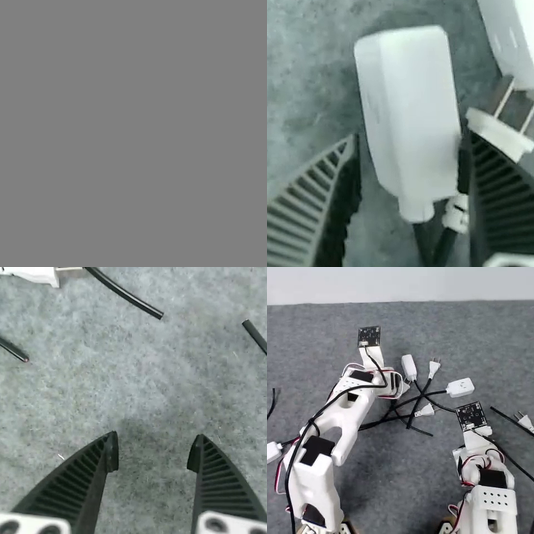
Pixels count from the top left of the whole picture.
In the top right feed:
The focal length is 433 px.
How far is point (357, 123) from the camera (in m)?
0.15
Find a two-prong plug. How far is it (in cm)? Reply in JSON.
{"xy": [499, 127], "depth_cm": 14.2}
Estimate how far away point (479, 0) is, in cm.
16.0
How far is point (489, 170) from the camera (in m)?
0.11
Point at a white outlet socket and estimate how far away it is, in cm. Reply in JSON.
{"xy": [404, 111], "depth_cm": 12.0}
